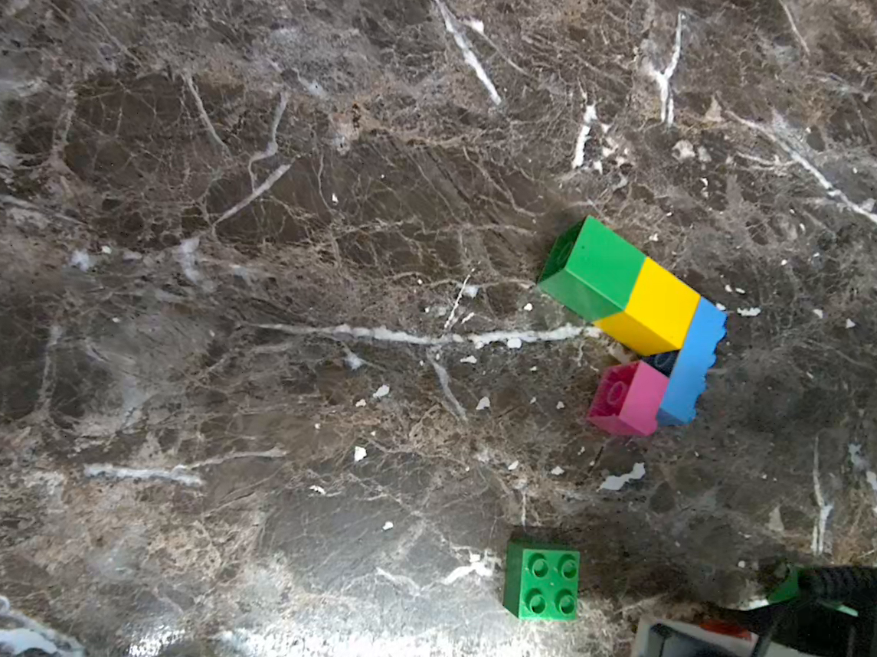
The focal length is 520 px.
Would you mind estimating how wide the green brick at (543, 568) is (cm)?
3.6 cm.
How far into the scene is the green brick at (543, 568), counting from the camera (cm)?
25.3 cm.
